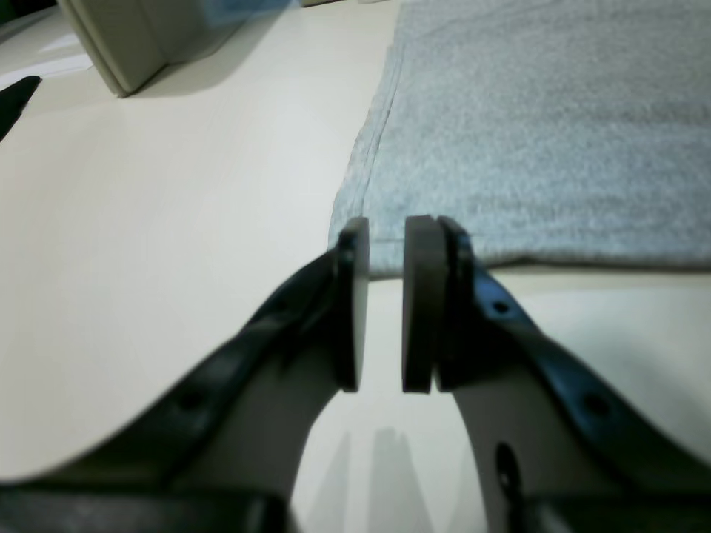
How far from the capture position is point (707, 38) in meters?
0.317

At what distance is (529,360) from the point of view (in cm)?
6.6

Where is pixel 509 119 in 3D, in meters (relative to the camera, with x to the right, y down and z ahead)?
(0.119, -0.113, 0.298)

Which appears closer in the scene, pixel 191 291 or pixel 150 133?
pixel 191 291

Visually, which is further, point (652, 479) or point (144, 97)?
point (144, 97)

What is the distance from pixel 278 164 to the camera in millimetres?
332

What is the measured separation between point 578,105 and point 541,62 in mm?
92

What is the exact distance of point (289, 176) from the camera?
1.033ft

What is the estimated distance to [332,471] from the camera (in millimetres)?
155

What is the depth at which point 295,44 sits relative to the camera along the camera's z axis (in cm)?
54.4

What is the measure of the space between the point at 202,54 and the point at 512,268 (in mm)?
585

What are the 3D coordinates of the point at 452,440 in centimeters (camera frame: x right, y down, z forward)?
(3.8, 6.7, 15.1)

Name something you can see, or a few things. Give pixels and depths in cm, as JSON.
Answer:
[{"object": "shirt", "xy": [623, 134], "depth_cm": 25.3}]

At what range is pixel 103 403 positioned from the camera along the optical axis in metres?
0.207

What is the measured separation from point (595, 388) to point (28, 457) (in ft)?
0.787

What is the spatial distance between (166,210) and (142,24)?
38.9 cm

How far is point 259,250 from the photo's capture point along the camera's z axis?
10.23 inches

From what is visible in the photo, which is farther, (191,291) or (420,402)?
(191,291)
